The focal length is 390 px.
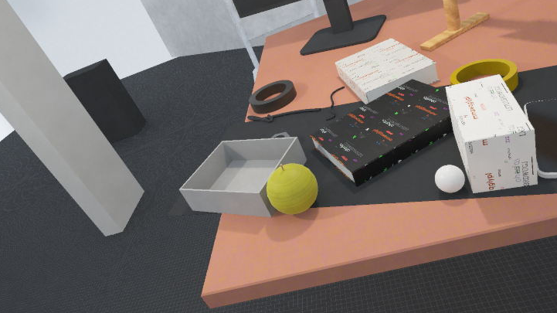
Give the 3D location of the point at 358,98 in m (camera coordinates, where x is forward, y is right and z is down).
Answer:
(0.742, 0.156, -0.112)

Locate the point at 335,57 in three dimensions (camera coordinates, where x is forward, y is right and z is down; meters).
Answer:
(0.961, 0.144, -0.249)

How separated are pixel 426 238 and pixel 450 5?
0.555 metres

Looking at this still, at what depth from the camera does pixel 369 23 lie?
1.042 metres

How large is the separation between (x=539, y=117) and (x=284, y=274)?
0.384 metres

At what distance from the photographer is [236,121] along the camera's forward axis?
2.713m

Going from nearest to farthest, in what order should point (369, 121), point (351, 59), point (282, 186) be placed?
point (282, 186) < point (369, 121) < point (351, 59)

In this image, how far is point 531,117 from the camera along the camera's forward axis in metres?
0.502

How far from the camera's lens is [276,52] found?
1.182 meters

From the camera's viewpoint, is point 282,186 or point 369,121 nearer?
point 282,186

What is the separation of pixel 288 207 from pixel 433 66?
14.91 inches

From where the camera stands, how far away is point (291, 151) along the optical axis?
600mm

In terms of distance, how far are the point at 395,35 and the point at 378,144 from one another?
488 mm

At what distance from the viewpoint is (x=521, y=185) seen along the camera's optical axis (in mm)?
430

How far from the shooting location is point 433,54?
2.534 feet

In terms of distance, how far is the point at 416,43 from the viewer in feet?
2.773
